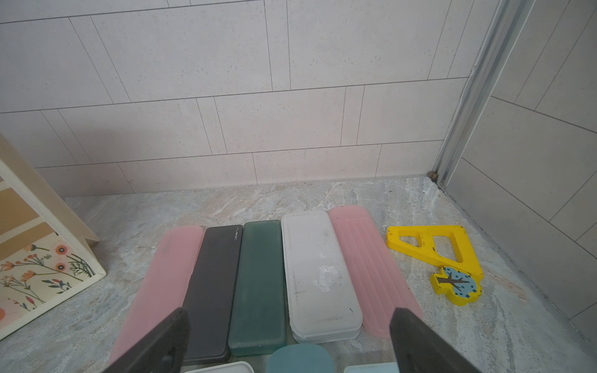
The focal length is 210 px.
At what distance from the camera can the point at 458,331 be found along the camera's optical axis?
0.260 m

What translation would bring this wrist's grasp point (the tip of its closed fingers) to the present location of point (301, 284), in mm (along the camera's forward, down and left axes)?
(196, 64, -15)

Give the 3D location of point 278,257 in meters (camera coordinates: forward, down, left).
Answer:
(0.327, 0.090, 0.018)

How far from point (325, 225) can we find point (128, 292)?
33.1cm

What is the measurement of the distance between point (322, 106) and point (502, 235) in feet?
1.349

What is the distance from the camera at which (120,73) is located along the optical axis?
39.6 centimetres

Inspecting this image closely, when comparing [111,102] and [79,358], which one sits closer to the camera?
[79,358]

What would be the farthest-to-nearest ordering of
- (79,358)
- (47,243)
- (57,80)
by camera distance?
(57,80), (47,243), (79,358)

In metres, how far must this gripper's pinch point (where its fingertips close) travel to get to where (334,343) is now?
0.210

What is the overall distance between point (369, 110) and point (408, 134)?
0.111 meters

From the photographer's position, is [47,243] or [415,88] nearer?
[47,243]

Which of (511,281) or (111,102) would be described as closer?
(511,281)

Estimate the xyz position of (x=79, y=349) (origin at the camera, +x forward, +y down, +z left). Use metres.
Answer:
(0.273, 0.187, 0.276)

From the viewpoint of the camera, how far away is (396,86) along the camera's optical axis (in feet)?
1.387

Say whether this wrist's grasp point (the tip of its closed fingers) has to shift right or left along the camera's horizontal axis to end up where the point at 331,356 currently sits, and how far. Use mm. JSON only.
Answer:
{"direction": "right", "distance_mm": 49}

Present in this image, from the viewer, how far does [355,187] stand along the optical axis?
0.493m

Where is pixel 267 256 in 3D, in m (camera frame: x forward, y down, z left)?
(0.329, 0.089, 0.035)

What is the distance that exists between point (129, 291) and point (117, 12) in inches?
16.96

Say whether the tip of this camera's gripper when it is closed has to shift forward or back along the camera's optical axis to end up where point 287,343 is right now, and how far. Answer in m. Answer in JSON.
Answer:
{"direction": "forward", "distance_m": 0.165}

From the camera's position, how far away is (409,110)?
44.9 cm

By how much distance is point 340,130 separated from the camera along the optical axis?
0.477 m

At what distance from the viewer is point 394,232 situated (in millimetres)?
367

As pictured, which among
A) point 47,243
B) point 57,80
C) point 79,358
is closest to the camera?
point 79,358

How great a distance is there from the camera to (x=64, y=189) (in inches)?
20.18

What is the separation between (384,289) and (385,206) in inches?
7.53

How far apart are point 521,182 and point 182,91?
633 millimetres

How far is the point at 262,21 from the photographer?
1.194 ft
